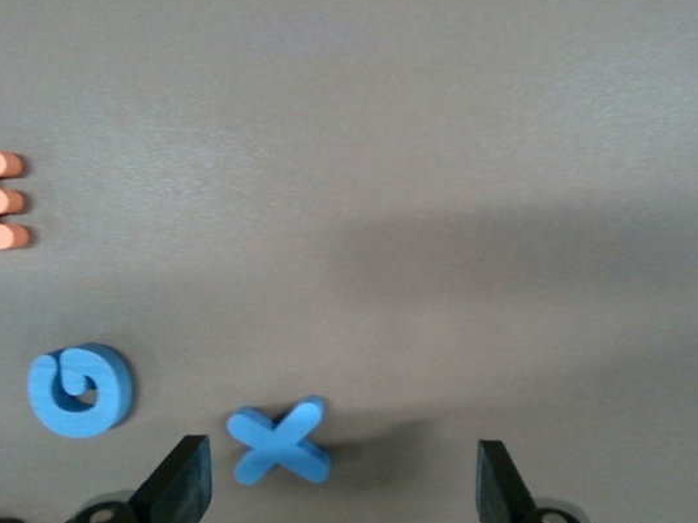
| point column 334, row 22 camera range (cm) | 16.3 |
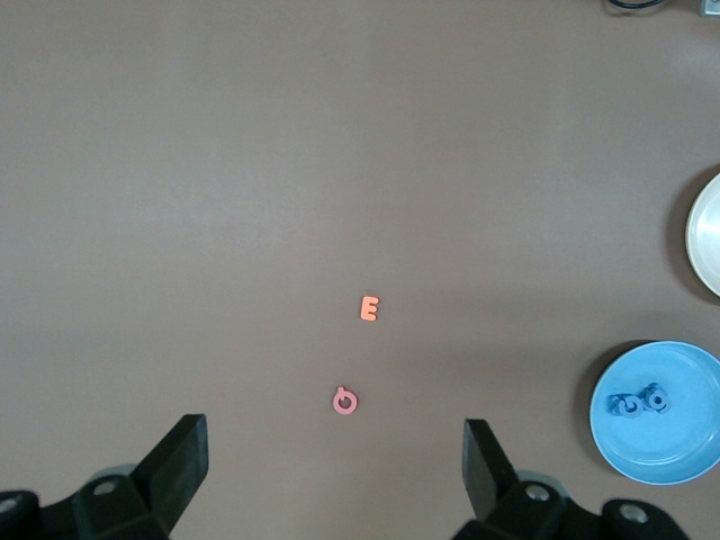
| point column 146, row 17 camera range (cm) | 58.0 |
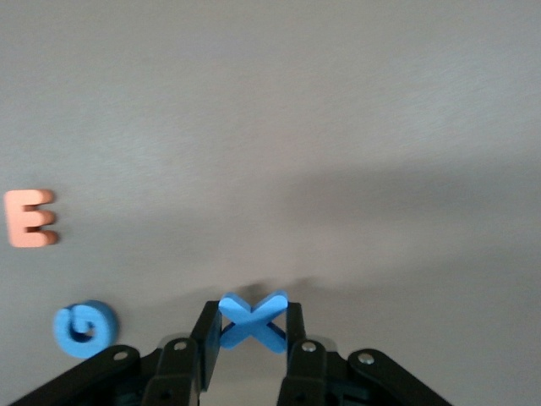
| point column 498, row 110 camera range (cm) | 17.0 |
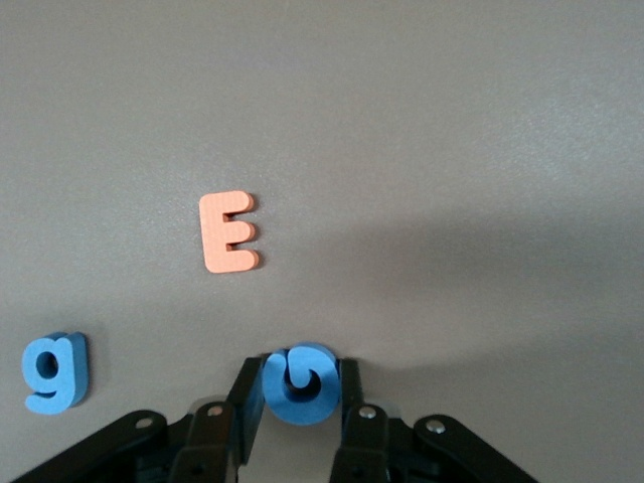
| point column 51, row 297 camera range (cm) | 16.9 |
